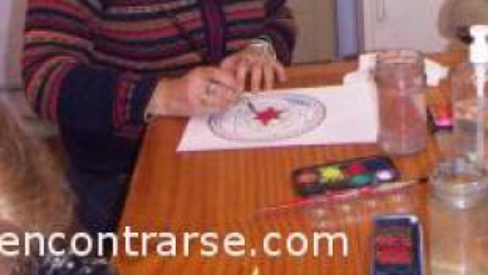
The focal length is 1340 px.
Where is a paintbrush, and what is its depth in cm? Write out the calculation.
Position in the image: (344, 195)
Endpoints: (259, 211), (427, 179)
Size in the image = sqrt((427 - 259)^2 + (211 - 179)^2) = 171 px
Actual size ≈ 18.5 cm
Depth = focal length * actual size / size in the image = 1340 * 18.5 / 171 = 145.0 cm
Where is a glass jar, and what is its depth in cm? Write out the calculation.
Position in the image: (400, 101)
Endpoints: (399, 51), (404, 153)
Size in the image = sqrt((404 - 399)^2 + (153 - 51)^2) = 102 px
Actual size ≈ 12.1 cm
Depth = focal length * actual size / size in the image = 1340 * 12.1 / 102 = 159.0 cm
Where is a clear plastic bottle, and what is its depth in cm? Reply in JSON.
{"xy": [482, 107], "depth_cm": 156.4}
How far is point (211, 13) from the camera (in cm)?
192.9
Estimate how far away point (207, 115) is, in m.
1.683
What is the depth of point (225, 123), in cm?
166.5
